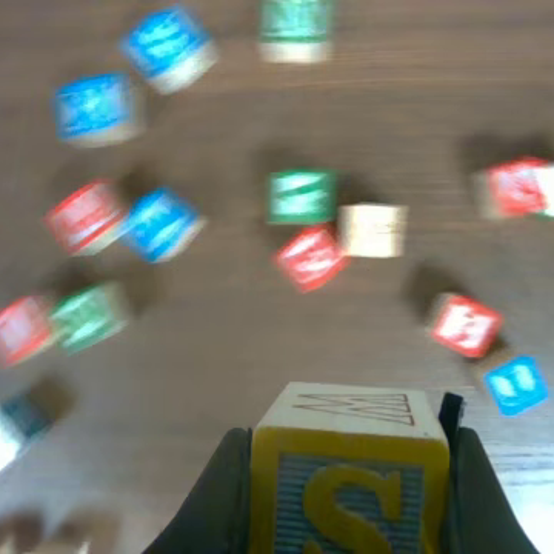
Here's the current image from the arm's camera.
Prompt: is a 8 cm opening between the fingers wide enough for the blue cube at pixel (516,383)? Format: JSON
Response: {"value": true}

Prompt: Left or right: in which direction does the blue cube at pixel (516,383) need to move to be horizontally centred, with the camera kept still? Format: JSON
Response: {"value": "left"}

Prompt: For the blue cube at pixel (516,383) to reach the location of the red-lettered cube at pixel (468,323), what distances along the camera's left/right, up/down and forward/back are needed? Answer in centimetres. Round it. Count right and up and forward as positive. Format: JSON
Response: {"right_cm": -3, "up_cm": 4, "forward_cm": 0}

